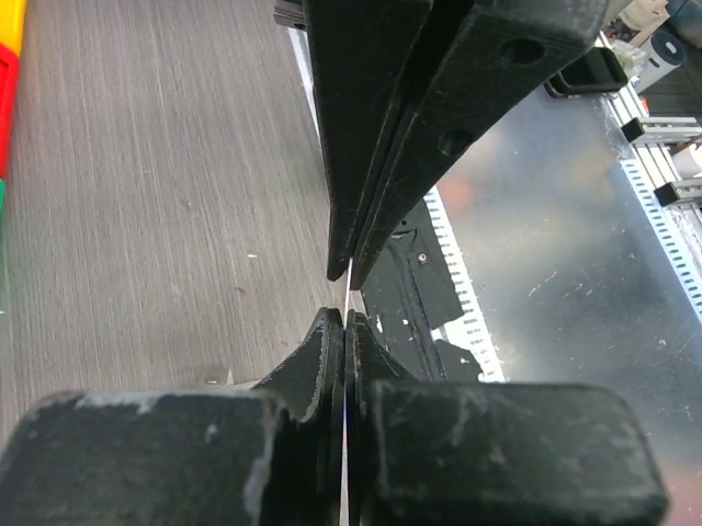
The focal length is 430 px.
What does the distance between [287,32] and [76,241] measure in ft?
1.125

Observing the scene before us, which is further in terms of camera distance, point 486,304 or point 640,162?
point 640,162

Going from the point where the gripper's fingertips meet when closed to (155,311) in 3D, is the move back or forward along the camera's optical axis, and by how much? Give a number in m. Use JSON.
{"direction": "forward", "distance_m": 0.205}

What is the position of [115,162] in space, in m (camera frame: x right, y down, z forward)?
(-0.215, -0.093, 0.388)

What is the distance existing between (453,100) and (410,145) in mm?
19

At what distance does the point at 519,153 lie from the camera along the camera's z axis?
57.2 centimetres

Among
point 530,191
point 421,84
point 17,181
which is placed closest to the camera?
point 421,84

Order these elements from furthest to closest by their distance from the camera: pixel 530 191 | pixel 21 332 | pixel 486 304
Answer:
pixel 530 191 > pixel 486 304 > pixel 21 332

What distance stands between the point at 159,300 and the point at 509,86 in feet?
1.118

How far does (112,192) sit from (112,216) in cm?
2.4

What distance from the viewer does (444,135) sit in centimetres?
10.4

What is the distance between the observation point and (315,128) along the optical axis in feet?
1.567

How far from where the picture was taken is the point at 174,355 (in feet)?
1.139

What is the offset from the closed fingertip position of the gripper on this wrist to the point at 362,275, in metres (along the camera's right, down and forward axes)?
(0.007, -0.014, 0.009)

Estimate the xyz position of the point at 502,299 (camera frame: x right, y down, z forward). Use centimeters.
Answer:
(16.6, 3.8, 47.5)

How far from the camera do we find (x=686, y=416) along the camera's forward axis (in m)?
0.502

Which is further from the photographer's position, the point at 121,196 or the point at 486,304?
the point at 486,304

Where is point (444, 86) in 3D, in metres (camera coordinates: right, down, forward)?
(0.019, -0.037, 0.088)

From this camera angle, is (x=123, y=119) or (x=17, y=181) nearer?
(x=17, y=181)

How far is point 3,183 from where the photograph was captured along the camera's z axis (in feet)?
1.085

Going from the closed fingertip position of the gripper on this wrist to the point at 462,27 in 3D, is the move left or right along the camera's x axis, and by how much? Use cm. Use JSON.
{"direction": "right", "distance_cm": 2.2}

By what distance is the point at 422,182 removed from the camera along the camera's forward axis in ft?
0.392

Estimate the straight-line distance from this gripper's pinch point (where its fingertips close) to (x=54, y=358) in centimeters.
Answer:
28.2

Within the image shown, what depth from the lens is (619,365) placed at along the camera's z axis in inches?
19.54

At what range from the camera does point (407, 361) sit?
41.2 centimetres

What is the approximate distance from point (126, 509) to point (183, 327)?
0.354 meters

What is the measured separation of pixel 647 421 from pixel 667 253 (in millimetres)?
252
